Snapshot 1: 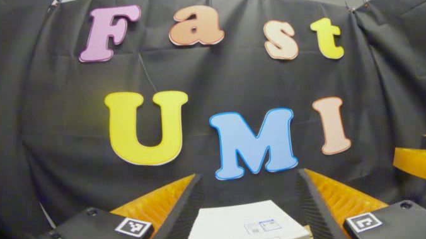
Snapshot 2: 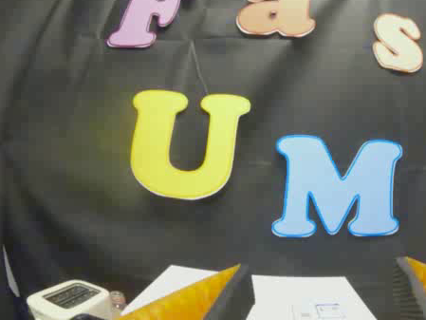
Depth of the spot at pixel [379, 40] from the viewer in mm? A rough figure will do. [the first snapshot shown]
783 millimeters, roughly.
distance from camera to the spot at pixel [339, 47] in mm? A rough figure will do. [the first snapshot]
That's 899 millimeters.
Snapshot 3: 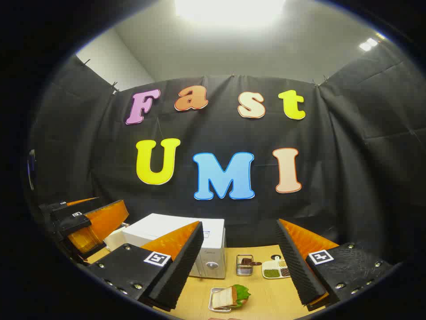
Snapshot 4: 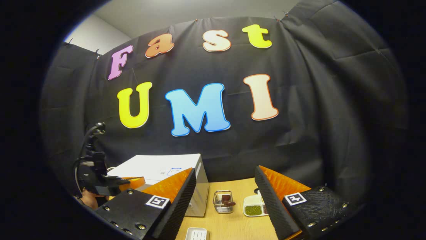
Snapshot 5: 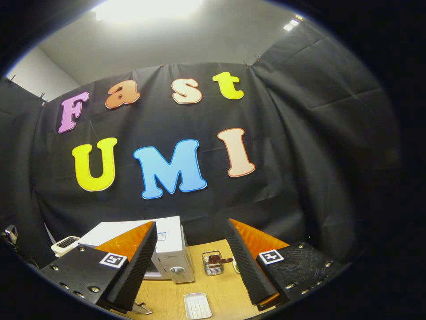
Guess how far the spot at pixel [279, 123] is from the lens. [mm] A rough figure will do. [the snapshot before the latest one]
Its depth is about 644 millimeters.
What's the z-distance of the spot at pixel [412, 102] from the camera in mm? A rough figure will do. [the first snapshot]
Close to 628 millimeters.
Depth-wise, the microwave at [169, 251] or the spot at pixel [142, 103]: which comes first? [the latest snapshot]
That would be the microwave at [169, 251].
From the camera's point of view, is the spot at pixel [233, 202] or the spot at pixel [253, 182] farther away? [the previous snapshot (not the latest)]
Farther: the spot at pixel [253, 182]
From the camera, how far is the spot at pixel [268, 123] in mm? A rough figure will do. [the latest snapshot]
Estimated at 843 millimeters.
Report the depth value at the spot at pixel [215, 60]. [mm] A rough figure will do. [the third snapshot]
1576 millimeters.
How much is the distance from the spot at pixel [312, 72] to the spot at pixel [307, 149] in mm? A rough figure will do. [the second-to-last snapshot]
My estimate is 543 millimeters.
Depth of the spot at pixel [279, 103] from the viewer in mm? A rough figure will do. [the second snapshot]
Looks like 823 millimeters.
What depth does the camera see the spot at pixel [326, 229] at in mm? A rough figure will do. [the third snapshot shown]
The spot at pixel [326, 229] sits about 585 millimeters away.
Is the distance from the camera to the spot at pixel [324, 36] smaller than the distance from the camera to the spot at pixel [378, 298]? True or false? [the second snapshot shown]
False.
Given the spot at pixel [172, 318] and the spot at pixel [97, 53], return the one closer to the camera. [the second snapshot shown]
Pretty sure it's the spot at pixel [172, 318].
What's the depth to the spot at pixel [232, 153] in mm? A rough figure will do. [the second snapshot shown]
818 millimeters.
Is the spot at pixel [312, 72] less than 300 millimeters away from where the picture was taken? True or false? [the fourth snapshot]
False.
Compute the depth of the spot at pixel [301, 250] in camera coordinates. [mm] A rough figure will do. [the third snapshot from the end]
68 millimeters, roughly.
